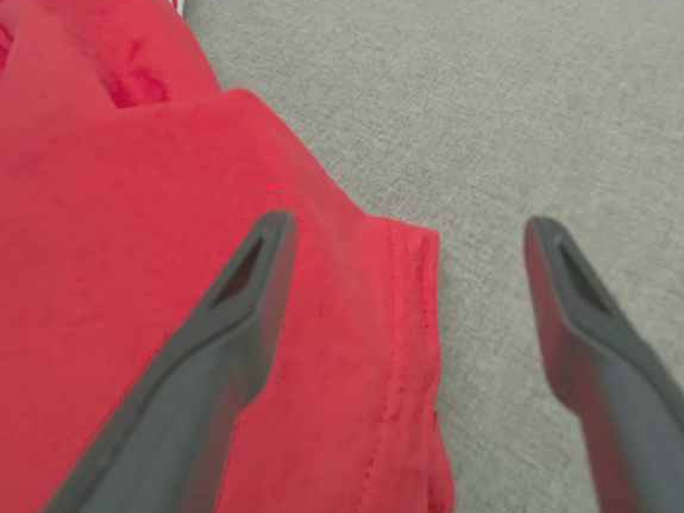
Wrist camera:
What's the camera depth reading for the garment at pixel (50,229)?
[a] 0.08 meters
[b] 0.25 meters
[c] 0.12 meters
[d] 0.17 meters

d

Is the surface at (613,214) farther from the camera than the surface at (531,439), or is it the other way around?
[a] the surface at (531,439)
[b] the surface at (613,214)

b

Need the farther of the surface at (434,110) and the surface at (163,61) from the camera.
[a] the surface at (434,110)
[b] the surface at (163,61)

a

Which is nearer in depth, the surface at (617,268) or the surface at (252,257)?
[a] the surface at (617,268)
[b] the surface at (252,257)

b

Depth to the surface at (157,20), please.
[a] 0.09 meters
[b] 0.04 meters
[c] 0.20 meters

c

